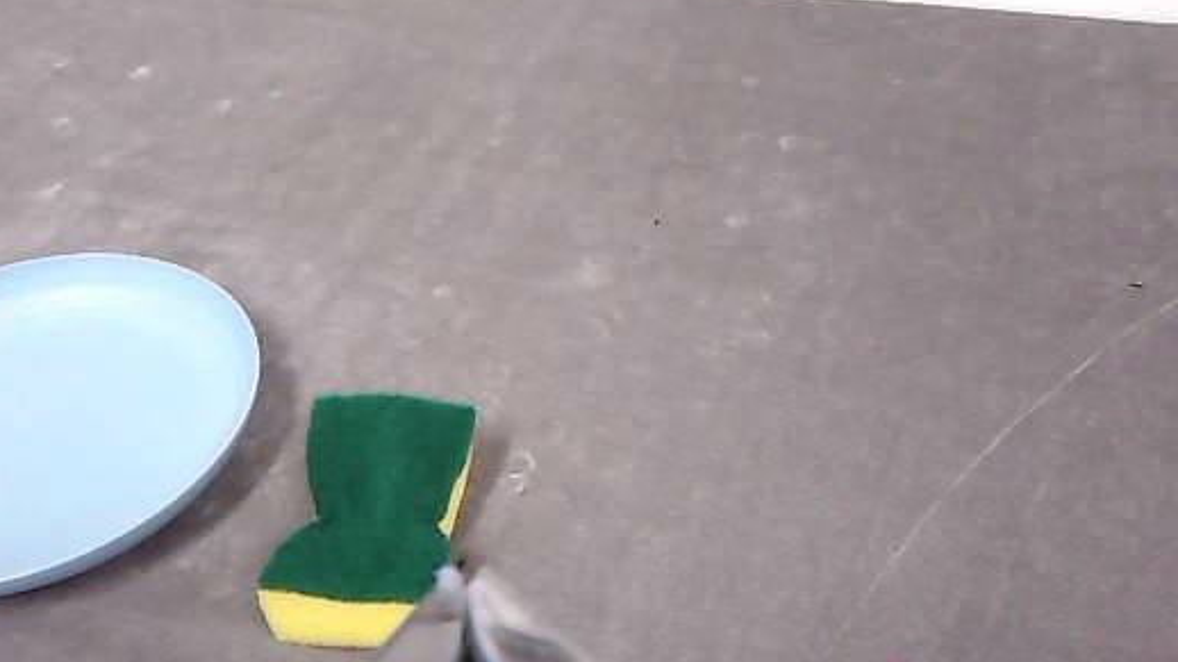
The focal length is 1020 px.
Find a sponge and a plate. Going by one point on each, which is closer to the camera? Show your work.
Sponge: pixel (346, 578), depth ≈ 35.2 cm
Plate: pixel (37, 410), depth ≈ 45.6 cm
Comparison: 35.2 < 45.6
Closer to the camera: sponge
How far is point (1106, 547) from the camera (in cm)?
38.2
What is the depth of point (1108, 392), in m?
0.436
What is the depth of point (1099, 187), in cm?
53.9
